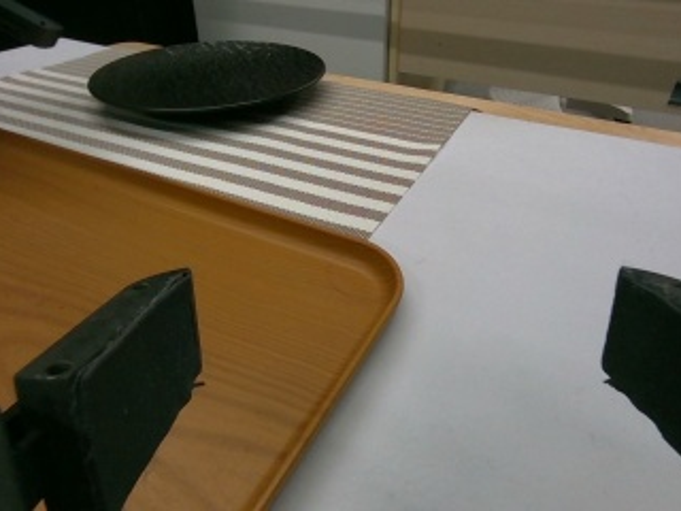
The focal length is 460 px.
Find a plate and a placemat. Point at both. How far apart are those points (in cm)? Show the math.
Plate: at (209, 73), depth ≈ 45.5 cm
Placemat: at (337, 150), depth ≈ 34.1 cm
Offset across the image ≈ 16.7 cm
Depth offset = 45.5 - 34.1 = 11.4 cm
Straight-line distance = √(offset across the image² + depth offset²) = √(16.7² + 11.4²) = 20.2 cm
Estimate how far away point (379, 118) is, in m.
0.392
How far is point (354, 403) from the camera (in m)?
0.172
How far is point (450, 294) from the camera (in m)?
0.219
